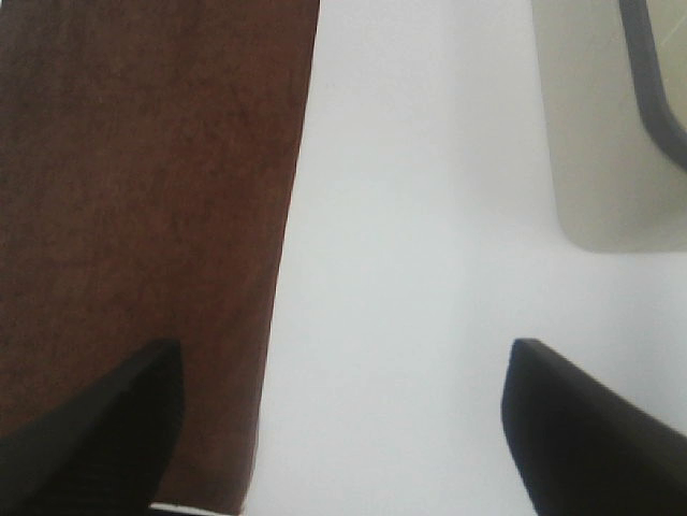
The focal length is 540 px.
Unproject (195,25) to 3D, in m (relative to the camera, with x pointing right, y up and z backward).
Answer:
(-0.141, 0.205, -0.518)

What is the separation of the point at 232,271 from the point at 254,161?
0.10m

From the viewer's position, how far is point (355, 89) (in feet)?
1.66

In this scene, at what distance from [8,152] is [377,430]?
1.374 ft

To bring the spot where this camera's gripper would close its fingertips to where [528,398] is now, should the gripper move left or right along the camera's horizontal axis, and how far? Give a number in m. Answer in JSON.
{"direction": "right", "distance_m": 0.037}

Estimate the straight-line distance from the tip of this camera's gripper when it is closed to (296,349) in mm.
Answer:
328

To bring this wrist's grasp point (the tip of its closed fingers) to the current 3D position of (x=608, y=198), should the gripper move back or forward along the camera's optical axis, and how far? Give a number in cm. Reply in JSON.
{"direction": "forward", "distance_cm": 22.6}

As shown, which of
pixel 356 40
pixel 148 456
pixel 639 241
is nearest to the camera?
pixel 148 456

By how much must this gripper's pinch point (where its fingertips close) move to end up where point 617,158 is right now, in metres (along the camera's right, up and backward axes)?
(0.162, 0.079, -0.200)

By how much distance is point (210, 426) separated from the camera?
0.42 m

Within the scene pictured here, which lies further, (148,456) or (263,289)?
(263,289)

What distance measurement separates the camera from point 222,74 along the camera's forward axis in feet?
1.64

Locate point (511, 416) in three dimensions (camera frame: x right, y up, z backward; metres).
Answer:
(0.036, -0.038, -0.117)

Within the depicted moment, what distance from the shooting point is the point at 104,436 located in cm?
8.4

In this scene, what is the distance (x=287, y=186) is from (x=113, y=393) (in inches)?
15.34

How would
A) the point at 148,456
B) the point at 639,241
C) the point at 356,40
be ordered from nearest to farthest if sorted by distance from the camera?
the point at 148,456 → the point at 639,241 → the point at 356,40

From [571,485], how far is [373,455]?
1.132ft

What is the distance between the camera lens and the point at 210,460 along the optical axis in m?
0.42

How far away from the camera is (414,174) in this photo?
1.562 feet

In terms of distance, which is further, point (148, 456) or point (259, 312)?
point (259, 312)

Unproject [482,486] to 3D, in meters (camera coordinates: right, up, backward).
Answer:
(0.103, -0.182, -0.401)

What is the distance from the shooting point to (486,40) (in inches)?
20.02

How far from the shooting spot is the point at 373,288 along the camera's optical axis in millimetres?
450

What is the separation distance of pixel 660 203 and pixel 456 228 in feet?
0.57

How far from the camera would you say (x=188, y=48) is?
1.679 ft

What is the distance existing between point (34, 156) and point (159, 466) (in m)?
0.48
